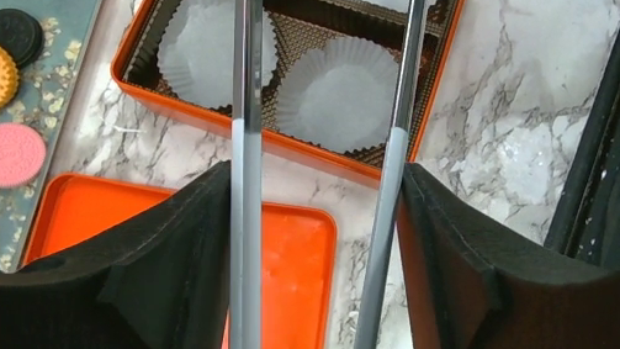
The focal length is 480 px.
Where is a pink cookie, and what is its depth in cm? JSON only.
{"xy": [9, 151], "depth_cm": 32.7}
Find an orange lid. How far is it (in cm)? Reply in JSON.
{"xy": [80, 206], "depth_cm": 33.5}
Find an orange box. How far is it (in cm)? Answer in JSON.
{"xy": [359, 168], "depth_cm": 28.9}
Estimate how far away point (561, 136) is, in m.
0.349
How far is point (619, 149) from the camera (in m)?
0.347
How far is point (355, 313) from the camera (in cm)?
31.9
